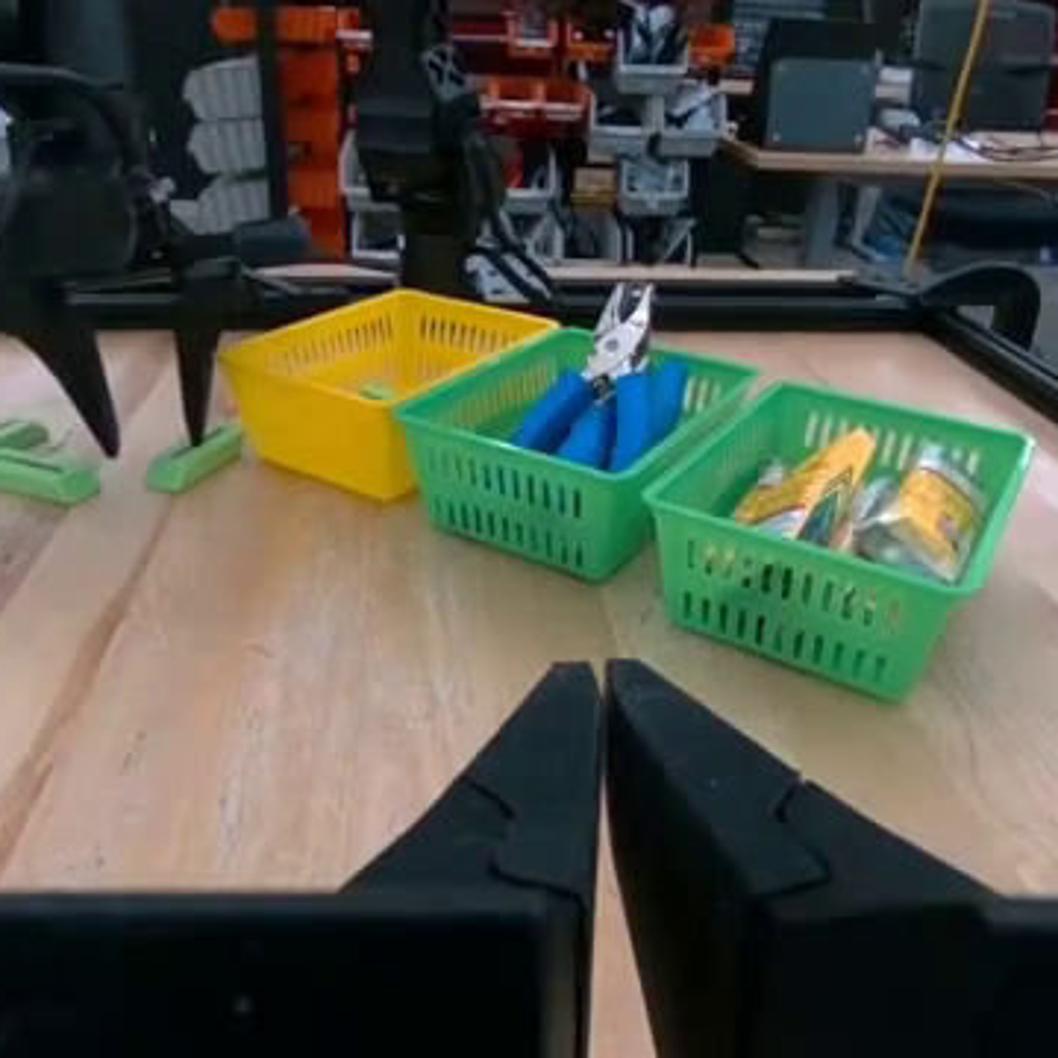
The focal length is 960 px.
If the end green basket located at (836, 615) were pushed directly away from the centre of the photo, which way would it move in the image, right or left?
right
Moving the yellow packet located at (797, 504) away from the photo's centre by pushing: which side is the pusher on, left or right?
left
